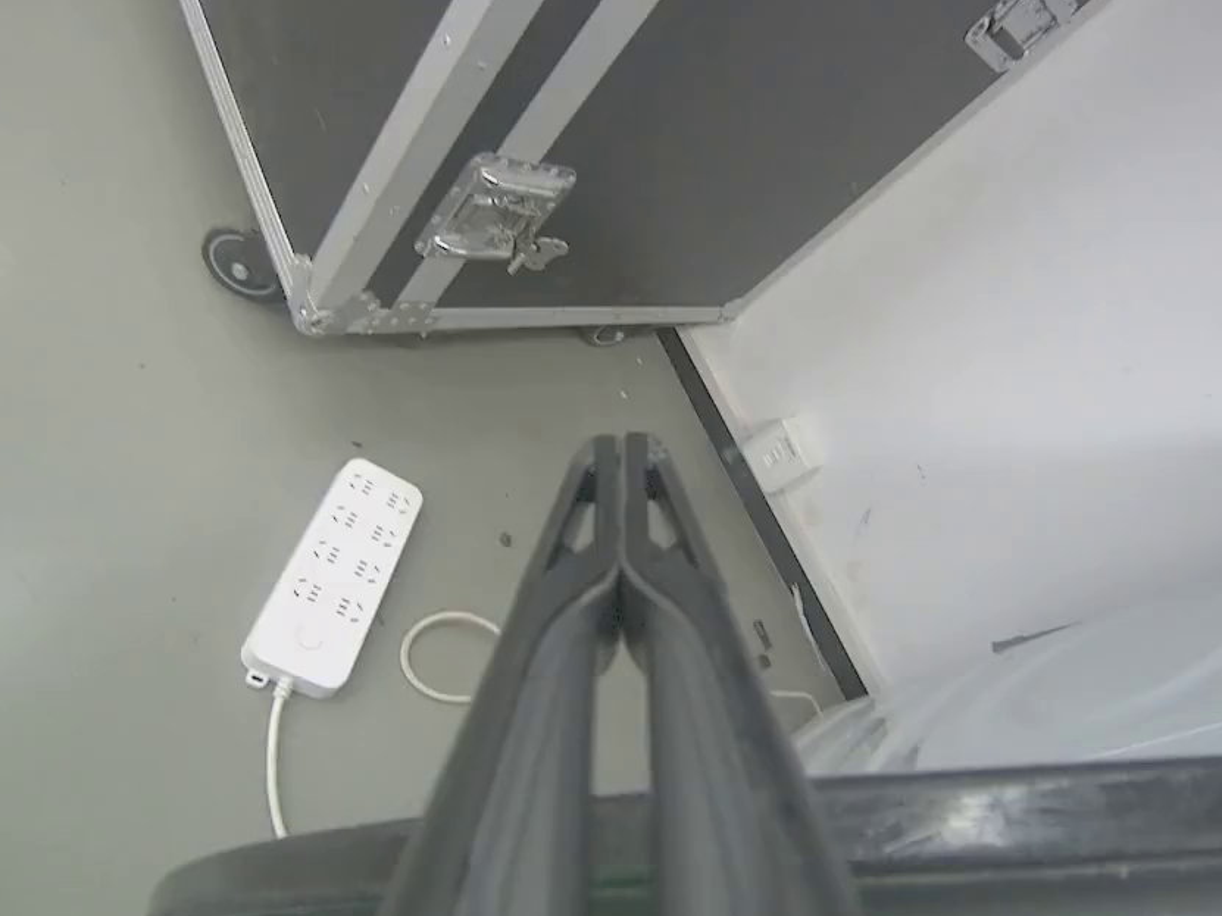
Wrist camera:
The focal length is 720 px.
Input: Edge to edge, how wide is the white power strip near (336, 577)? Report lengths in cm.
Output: I'd say 10 cm.
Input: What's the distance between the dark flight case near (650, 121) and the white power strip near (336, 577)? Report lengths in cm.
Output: Estimated: 58 cm.
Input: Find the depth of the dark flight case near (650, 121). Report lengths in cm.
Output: Estimated at 78 cm.
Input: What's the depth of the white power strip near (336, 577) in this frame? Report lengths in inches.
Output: It's 29 in away.
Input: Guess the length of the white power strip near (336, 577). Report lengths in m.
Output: I'd put the white power strip near (336, 577) at 0.25 m.
